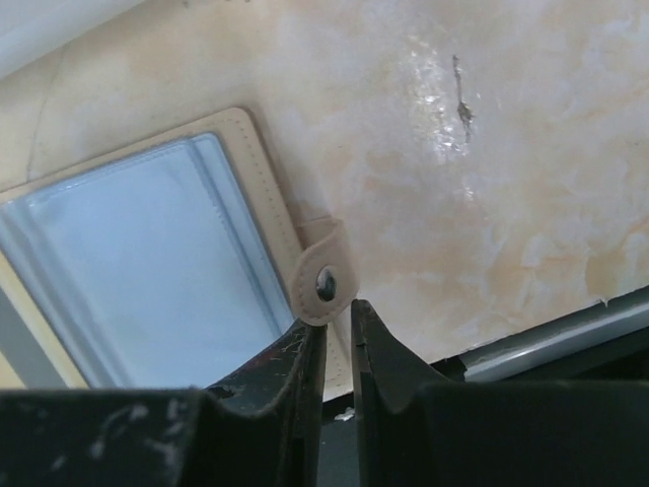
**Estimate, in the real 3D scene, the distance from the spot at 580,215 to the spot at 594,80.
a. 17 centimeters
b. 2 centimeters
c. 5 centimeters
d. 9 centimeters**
c. 5 centimeters

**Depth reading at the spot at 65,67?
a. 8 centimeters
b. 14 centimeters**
b. 14 centimeters

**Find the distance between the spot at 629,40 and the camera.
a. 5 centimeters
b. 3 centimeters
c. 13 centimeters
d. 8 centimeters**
c. 13 centimeters

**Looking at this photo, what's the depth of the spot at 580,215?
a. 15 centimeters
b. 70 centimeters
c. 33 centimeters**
a. 15 centimeters

